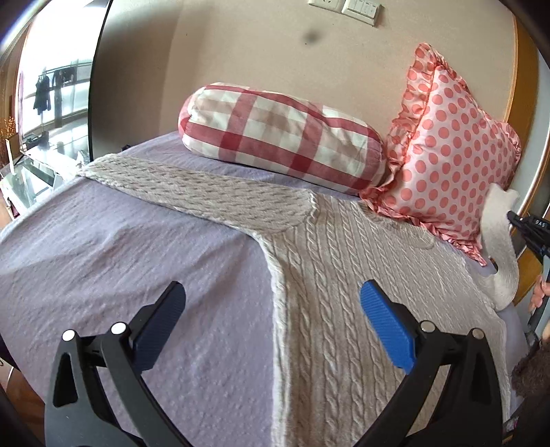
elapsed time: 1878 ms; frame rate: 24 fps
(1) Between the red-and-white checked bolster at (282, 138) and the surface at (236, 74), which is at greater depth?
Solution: surface at (236, 74)
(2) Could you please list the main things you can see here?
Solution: Bed, two pillows, knitted blanket, gripper fingers, wall sockets or switches
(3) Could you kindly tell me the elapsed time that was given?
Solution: The elapsed time given is 1878 ms.
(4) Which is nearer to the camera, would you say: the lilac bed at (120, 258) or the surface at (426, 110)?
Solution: lilac bed at (120, 258)
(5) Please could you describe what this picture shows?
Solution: A wrist or gripper camera looks over a bed with a lilac sheet, a cable-patterned beige cover and two patterned pillows, while part of another gripper holds up the cover at the right.
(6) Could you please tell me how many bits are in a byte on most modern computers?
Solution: Eight bits
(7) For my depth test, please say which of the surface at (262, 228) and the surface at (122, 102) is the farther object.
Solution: surface at (122, 102)
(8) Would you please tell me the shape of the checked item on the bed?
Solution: It is long and rounded, roughly like a cylinder.
